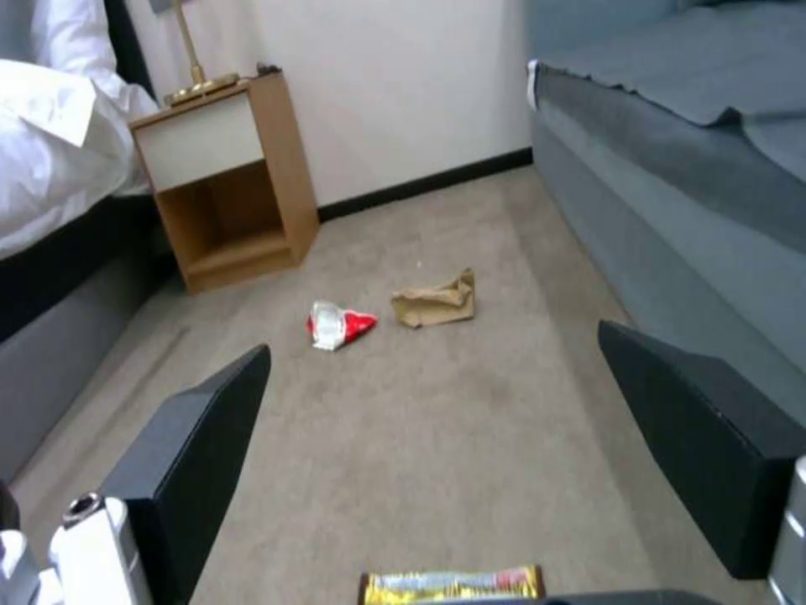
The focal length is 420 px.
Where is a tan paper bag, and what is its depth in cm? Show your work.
Position in the image: (418, 307)
Opposite edges: (396, 317), (475, 291)
Size in pixels = √((475 - 396)² + (317 - 291)²) = 83 px
Real size ≈ 17.2 cm
Depth = focal length × real size / size in pixels = 420 × 17.2 / 83 = 87.0 cm
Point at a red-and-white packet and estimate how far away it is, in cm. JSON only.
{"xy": [334, 326], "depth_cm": 91.8}
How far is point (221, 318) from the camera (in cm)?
117.3
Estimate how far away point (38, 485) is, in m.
0.806
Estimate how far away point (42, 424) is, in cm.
92.3
